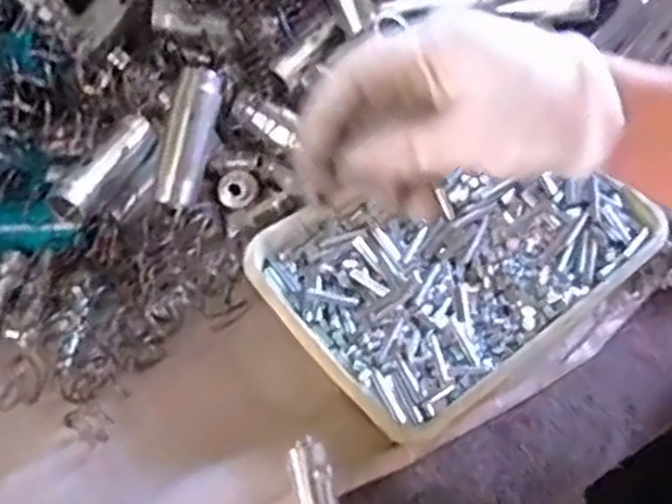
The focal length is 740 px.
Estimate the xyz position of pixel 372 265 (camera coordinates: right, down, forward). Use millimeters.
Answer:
(20, 7, 395)

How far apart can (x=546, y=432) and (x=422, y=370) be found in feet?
0.26

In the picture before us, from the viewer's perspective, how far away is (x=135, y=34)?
42.6cm

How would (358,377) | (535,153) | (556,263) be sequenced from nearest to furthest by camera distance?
(535,153) < (358,377) < (556,263)

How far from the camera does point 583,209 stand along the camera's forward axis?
16.04 inches

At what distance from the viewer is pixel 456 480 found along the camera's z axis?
363 mm

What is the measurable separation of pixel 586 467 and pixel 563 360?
0.186 ft

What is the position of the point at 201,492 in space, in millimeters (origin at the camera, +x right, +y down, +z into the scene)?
(-64, 115, 359)

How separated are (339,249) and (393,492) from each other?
0.420 ft

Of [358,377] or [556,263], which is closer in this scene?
[358,377]

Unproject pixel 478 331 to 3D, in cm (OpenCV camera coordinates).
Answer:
(7.5, 4.2, 38.5)

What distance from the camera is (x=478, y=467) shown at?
36.9 centimetres

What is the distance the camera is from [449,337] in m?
0.38

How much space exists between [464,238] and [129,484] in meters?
0.21

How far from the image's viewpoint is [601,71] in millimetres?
274

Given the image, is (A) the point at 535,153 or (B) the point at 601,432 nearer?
(A) the point at 535,153

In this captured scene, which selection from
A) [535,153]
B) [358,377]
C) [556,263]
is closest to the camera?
[535,153]

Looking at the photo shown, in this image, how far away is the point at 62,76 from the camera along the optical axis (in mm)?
405

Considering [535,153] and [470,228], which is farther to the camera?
[470,228]

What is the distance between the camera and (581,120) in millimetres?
273

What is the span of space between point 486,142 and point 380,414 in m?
0.14

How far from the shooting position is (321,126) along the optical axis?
0.940ft

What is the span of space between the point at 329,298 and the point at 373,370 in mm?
47
